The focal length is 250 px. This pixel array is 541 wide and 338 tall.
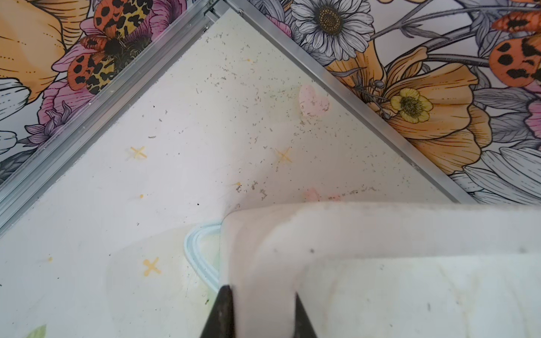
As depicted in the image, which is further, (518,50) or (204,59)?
(204,59)

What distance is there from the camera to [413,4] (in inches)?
10.68

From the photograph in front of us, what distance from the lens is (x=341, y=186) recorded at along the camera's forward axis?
0.369 meters

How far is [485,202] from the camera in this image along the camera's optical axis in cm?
41.0

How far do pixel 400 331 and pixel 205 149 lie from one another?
0.924ft

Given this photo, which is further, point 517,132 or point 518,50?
point 517,132

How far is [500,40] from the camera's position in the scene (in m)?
0.249

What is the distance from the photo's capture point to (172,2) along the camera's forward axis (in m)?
0.347

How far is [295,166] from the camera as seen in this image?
361mm

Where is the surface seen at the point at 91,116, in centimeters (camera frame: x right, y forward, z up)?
(-24.1, 32.7, 6.7)

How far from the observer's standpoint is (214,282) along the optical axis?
31.3 centimetres

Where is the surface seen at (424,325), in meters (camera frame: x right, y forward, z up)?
(0.075, 0.128, -0.071)

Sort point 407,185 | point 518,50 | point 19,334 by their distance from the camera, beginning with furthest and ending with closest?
1. point 407,185
2. point 19,334
3. point 518,50

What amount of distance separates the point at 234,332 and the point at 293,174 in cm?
28.7

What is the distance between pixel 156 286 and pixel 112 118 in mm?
212

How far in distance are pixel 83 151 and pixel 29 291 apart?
0.158 meters

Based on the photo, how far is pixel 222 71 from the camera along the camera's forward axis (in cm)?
37.1

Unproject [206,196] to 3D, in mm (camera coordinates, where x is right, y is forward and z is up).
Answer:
(-86, 330, -33)

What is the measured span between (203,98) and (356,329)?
12.58 inches

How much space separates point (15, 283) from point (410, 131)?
0.549 meters

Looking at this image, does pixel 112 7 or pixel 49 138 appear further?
pixel 49 138

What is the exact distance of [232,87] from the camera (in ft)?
1.207

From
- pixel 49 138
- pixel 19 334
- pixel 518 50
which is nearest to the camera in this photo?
pixel 518 50
